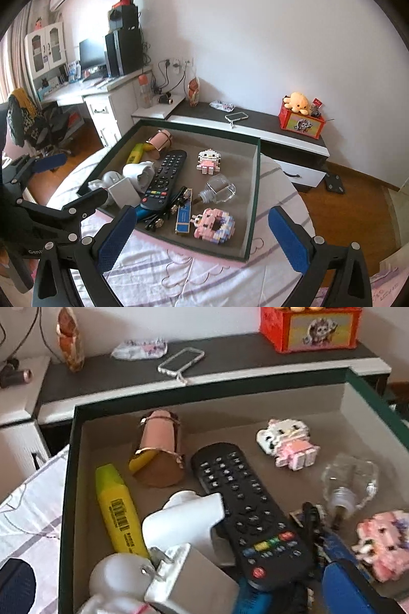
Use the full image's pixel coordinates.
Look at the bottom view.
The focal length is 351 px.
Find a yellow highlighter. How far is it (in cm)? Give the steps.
Location: (119, 511)
Opposite edges: (103, 519), (136, 508)
Size in the image = √((136 - 103)² + (519 - 508)²) = 35 px
Real size ≈ 2.6 cm
Depth = focal length · real size / size in the image = 351 · 2.6 / 35 = 26.1 cm
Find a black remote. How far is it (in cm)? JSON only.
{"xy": [247, 516], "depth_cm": 23.3}
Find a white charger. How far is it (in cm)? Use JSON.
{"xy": [193, 590], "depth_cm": 18.3}
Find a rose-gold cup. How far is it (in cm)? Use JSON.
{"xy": [159, 448], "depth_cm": 27.2}
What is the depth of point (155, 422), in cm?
29.5
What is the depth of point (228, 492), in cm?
25.5
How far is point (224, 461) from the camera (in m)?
0.28
